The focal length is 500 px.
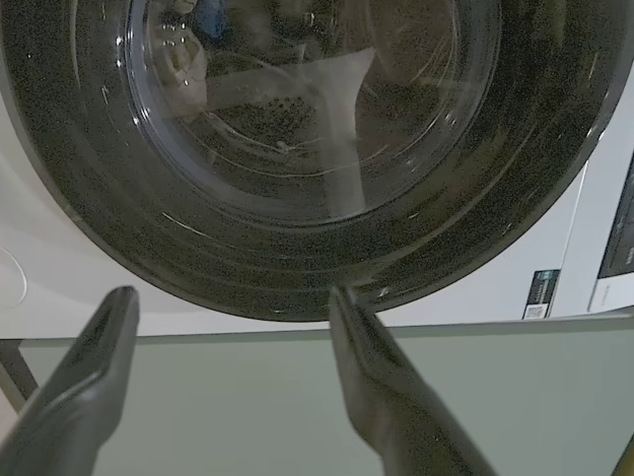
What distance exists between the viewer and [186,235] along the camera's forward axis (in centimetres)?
46.6

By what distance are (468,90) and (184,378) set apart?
0.49 meters

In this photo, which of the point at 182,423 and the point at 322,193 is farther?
the point at 182,423

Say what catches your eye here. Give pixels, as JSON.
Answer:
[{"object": "clothes", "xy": [211, 5]}]

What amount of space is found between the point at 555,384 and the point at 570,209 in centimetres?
23.8

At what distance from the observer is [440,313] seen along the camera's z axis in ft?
1.87

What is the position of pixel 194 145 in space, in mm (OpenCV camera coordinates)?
(-117, -87, 460)

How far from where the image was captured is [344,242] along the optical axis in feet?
1.57

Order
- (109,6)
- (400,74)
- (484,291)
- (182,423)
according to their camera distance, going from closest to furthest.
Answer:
(109,6), (400,74), (484,291), (182,423)

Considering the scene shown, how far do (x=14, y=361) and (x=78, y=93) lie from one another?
0.48 meters

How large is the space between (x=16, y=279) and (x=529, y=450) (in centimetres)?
69.3

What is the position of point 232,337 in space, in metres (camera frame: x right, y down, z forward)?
(-0.104, 0.123, 0.601)

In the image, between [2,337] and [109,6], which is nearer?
[109,6]

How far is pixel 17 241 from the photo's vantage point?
516 mm

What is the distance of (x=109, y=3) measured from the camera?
1.215 feet

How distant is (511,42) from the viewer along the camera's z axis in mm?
396

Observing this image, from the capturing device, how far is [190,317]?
578 millimetres

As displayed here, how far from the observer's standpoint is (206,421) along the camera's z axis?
71.4 centimetres
